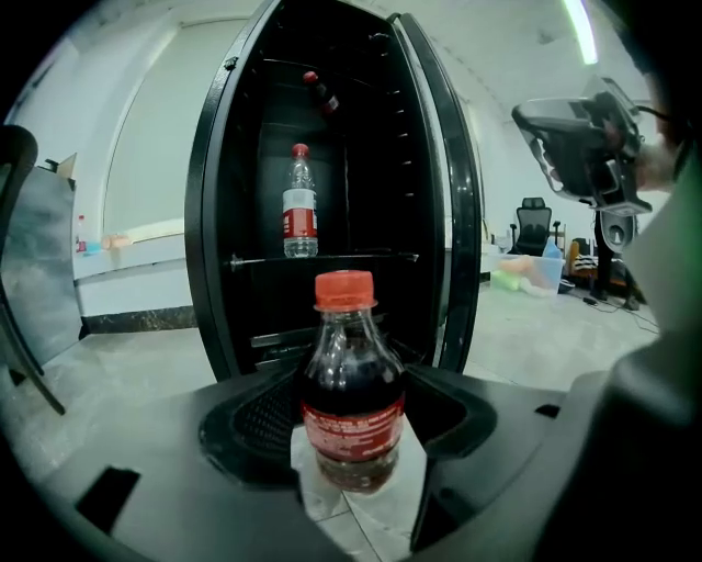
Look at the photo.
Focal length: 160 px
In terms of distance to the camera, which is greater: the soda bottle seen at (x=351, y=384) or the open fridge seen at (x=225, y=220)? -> open fridge
